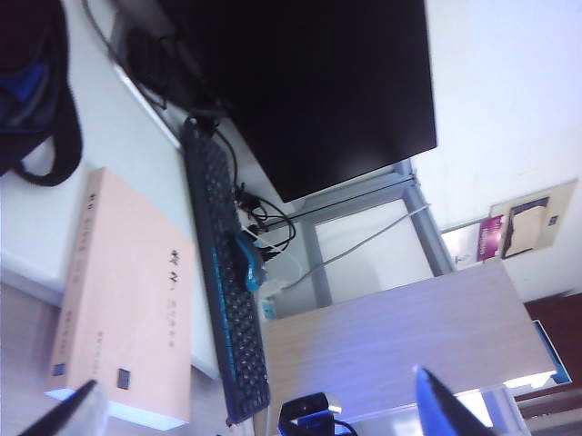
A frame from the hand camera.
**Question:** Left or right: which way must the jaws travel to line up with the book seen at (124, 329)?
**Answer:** left

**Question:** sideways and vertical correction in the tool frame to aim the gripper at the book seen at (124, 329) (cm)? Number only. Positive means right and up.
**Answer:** -14.1, -17.3

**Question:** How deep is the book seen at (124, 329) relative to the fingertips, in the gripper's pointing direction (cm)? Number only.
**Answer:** 19.6

